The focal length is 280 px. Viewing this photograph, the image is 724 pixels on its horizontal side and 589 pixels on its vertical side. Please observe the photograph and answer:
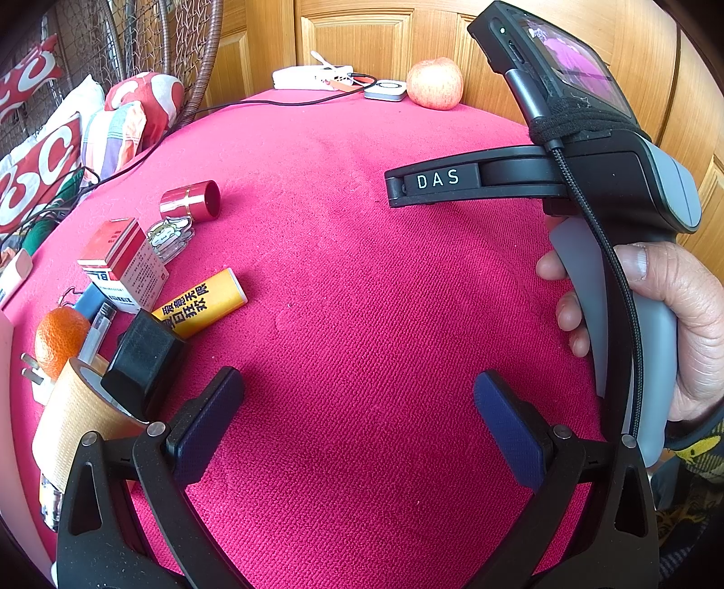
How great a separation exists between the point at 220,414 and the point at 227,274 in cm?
7.7

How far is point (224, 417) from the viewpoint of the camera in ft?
0.297

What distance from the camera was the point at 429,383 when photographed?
117 mm

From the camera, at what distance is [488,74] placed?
29.3 cm

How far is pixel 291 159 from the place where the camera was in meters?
0.232

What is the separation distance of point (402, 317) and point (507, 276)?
0.073 meters

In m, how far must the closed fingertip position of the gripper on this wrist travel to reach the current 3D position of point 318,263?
0.064

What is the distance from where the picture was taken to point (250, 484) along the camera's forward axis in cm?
9.1

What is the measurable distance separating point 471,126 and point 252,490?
15.94 inches

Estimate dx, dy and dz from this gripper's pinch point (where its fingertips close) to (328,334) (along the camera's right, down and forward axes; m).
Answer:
(-0.014, -0.017, 0.001)

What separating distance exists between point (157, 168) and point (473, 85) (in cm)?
47.2

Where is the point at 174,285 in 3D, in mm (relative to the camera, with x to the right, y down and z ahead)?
(-116, -7, 148)

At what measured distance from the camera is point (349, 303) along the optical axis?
14.1 centimetres

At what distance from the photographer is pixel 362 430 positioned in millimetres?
106

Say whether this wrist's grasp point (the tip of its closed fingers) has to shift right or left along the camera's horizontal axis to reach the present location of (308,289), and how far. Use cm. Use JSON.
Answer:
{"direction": "left", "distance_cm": 2.6}

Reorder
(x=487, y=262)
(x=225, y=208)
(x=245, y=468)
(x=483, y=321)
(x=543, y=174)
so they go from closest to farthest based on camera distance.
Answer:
(x=543, y=174), (x=245, y=468), (x=483, y=321), (x=487, y=262), (x=225, y=208)

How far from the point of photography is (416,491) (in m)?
0.090

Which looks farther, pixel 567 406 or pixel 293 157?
pixel 293 157

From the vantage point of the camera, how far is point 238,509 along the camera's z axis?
0.084 metres

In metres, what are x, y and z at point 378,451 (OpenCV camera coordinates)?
(0.008, 0.063, 0.101)

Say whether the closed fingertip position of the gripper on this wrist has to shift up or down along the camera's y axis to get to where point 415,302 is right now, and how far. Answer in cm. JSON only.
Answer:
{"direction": "up", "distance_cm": 3.1}

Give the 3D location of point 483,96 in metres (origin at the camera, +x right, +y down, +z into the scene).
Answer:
(0.200, -0.319, 0.327)

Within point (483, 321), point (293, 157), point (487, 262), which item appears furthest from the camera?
point (293, 157)

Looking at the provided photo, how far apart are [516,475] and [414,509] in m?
0.044

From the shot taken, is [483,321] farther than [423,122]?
No

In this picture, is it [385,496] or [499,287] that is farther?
[499,287]

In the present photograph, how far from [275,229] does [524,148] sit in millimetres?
151
